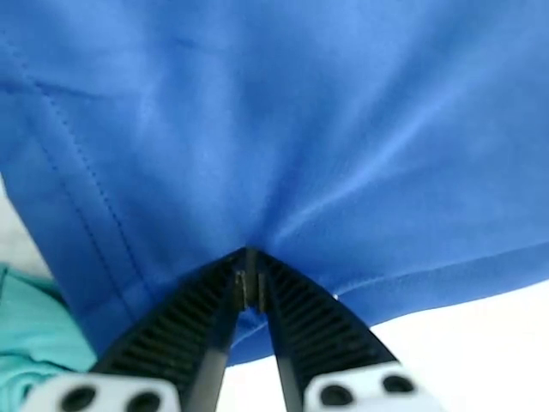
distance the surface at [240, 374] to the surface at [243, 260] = 5.0 centimetres
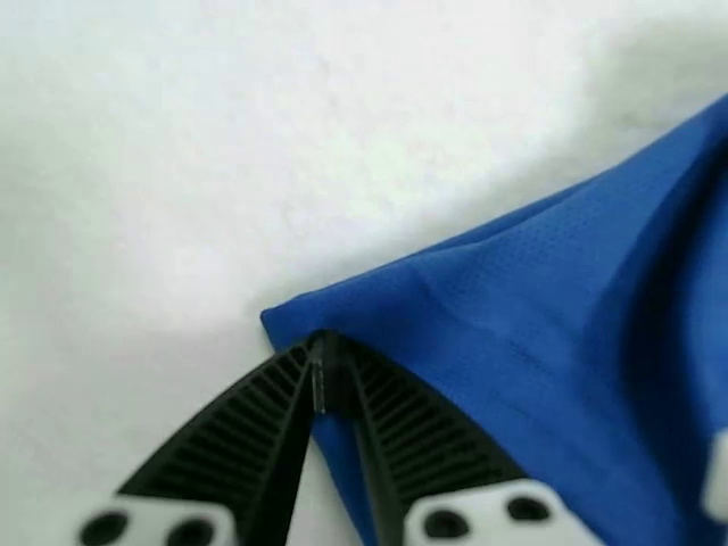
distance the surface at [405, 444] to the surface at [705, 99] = 11.4 centimetres
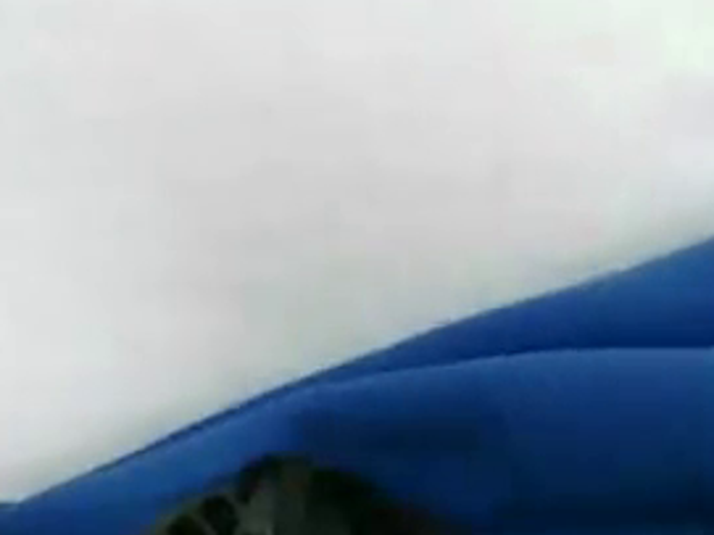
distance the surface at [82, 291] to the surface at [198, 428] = 2.1 centimetres
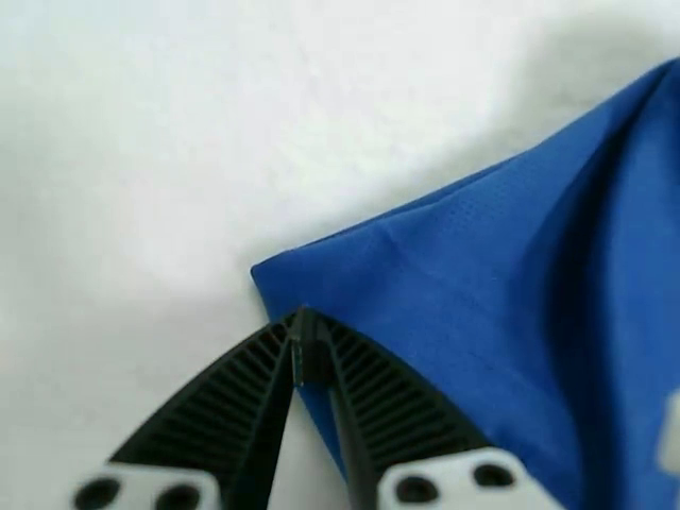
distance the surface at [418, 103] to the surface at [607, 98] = 5.4 centimetres
